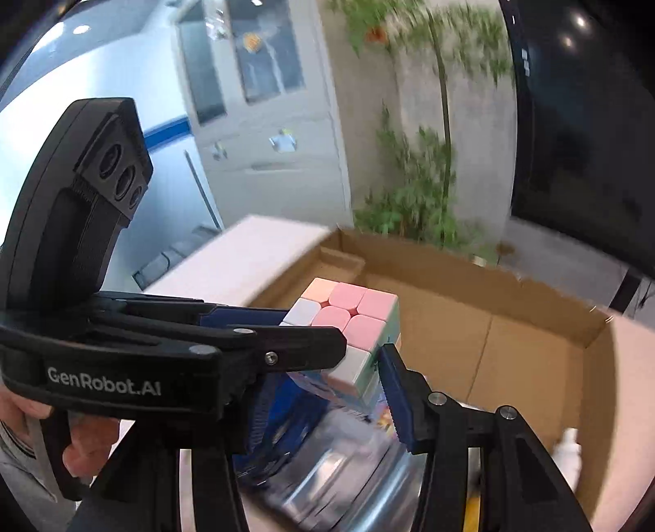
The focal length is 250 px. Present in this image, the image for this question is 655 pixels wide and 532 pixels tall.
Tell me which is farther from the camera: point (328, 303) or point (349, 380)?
point (328, 303)

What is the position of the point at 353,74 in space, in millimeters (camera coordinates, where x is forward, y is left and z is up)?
(489, -71, 549)

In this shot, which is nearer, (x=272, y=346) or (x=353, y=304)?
(x=272, y=346)

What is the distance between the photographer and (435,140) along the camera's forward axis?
0.674 meters

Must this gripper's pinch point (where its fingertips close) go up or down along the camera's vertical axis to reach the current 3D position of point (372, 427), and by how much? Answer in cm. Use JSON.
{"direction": "down", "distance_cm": 8.7}

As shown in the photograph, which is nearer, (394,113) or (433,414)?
(433,414)

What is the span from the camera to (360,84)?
52.5 cm

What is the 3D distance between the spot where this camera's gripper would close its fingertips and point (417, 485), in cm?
12.5

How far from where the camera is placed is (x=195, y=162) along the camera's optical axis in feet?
4.184

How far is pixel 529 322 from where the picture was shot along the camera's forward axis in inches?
10.60

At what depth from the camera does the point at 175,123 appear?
110.1 cm

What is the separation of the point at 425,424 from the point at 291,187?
0.835 metres

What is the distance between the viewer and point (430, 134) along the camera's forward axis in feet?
2.208

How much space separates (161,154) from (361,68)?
1.314 m

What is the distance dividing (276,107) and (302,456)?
2.577ft

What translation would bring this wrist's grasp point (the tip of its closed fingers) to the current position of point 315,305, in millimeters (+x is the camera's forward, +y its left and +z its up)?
(6, 7, 25)

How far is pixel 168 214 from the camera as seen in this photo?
1463mm

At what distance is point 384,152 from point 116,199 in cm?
83.2

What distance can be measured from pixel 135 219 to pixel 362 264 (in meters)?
1.677

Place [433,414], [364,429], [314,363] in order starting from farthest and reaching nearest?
1. [364,429]
2. [314,363]
3. [433,414]

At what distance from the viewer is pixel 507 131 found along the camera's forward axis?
0.544 m

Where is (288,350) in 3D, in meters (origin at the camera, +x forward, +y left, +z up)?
(0.087, 0.014, -0.023)

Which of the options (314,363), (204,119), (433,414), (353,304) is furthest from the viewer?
(204,119)

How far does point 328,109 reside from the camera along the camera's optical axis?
51.8cm

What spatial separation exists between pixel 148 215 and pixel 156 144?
1.607ft

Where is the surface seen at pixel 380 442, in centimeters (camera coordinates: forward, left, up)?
(18.1, -4.5, -13.3)

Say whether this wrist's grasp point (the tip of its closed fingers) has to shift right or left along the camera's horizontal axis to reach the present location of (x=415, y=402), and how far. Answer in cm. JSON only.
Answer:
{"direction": "right", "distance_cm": 2.8}
